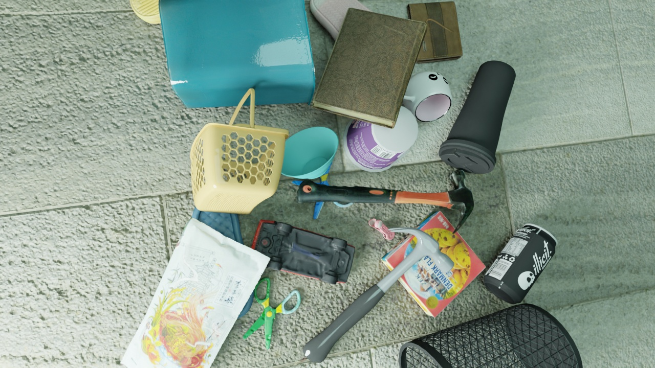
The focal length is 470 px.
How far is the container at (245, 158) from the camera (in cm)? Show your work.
Opposite edges: (249, 88), (248, 213)
True size across the view ≈ 19.9 cm
Size in pixels = √((249 - 248)² + (213 - 88)²) = 125 px
Distance = focal length · true size / size in pixels = 470 · 19.9 / 125 = 74.8 cm
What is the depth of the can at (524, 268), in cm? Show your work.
Opposite edges: (544, 228), (496, 296)
True size across the view ≈ 16.0 cm
Size in pixels = √((544 - 496)² + (296 - 228)²) = 83 px
Distance = focal length · true size / size in pixels = 470 · 16.0 / 83 = 90.6 cm
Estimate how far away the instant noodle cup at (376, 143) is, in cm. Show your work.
Opposite edges: (345, 151), (418, 130)
True size across the view ≈ 13.8 cm
Size in pixels = √((418 - 345)² + (151 - 130)²) = 76 px
Distance = focal length · true size / size in pixels = 470 · 13.8 / 76 = 85.3 cm
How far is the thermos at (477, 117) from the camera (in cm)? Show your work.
Opposite edges: (510, 65), (459, 169)
True size across the view ≈ 22.5 cm
Size in pixels = √((510 - 459)² + (169 - 65)²) = 116 px
Distance = focal length · true size / size in pixels = 470 · 22.5 / 116 = 91.2 cm
